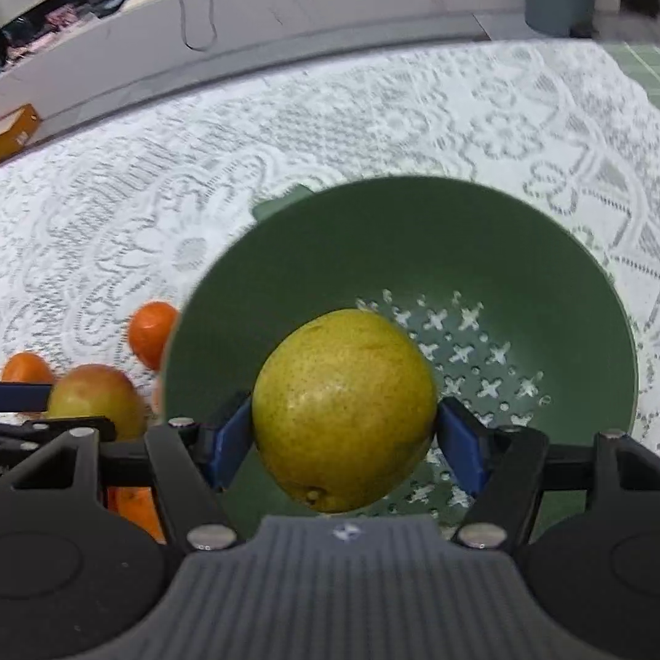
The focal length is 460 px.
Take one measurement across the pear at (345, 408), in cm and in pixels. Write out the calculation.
True size ≈ 5.3 cm
Edge pixels: (265, 465), (422, 355)
Apparent size = √((422 − 265)² + (465 − 355)²) = 192 px
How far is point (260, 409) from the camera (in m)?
0.120
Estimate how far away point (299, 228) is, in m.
0.237
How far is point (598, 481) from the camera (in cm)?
6.8
